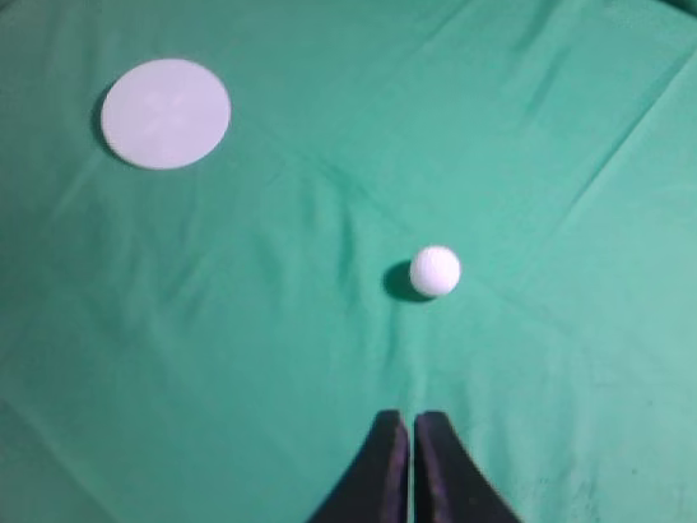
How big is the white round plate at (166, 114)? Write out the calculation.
Real size ≈ 13.4 cm
Edges: (101, 114), (229, 114)
Size in the image = 229 - 101 = 128 px
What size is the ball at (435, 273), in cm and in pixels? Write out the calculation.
Real size ≈ 4.0 cm
Edges: (435, 246), (435, 296)
Size in the image = 296 - 246 = 50 px
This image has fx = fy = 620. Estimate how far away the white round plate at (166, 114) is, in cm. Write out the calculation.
Depth = focal length * real size / size in the image = 620 * 13.4 / 128 = 64.9 cm
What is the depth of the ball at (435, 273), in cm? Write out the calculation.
Depth = focal length * real size / size in the image = 620 * 4.0 / 50 = 49.6 cm
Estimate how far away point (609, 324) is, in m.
0.504
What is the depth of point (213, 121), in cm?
62.8
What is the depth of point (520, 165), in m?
0.579
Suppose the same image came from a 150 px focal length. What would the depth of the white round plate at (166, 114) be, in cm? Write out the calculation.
Depth = focal length * real size / size in the image = 150 * 13.4 / 128 = 15.7 cm
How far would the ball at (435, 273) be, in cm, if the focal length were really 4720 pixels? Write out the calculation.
Depth = focal length * real size / size in the image = 4720 * 4.0 / 50 = 377.6 cm
